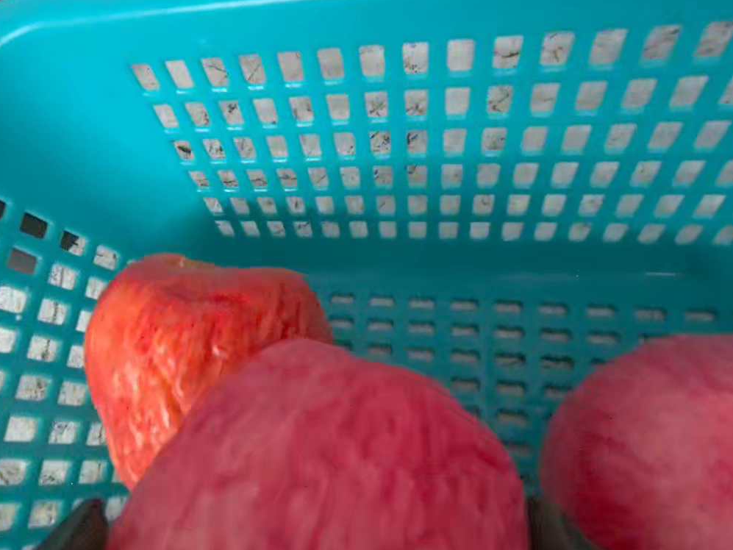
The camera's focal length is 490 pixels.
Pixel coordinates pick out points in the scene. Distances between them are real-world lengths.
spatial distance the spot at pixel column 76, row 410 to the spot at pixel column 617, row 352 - 18.0 centimeters
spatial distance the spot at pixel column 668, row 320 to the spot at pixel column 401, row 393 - 13.4 centimeters
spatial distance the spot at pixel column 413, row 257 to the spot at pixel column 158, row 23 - 11.1 centimeters
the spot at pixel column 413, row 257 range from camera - 18.6 centimeters
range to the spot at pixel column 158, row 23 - 11.5 centimeters
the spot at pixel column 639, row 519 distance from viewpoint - 10.4 centimeters
